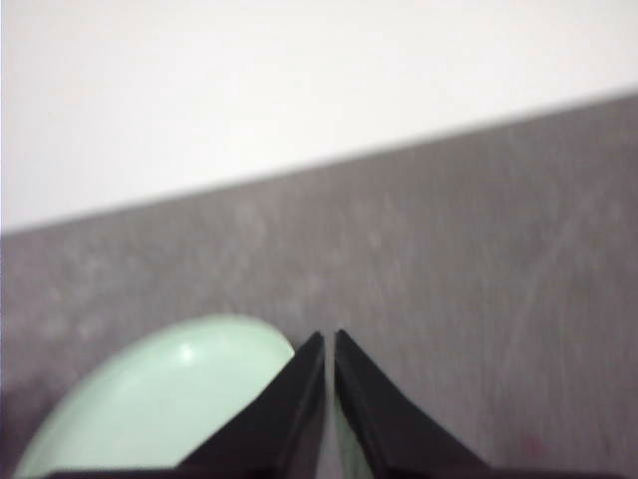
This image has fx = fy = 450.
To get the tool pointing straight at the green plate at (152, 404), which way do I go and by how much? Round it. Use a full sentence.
To aim the arm at the green plate, jog it 14 cm left and 18 cm down.
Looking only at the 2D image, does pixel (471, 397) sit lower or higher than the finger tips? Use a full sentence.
In the 2D image, pixel (471, 397) appears lower than the finger tips.
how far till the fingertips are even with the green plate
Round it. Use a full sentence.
Along the tool axis, the green plate sits beyond the tool tip by 18 cm.
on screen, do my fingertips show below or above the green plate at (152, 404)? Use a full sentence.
The fingertips appear above the green plate at (152, 404) in the image.
